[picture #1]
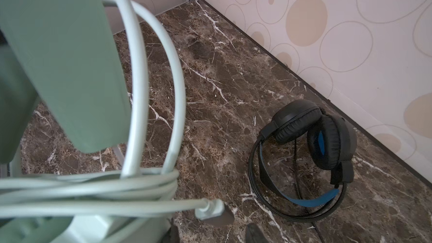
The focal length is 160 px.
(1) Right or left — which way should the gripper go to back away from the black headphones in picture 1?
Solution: left
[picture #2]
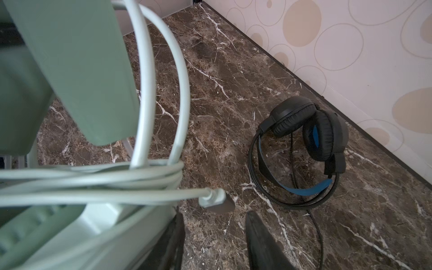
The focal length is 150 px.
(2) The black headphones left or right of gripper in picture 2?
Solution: right
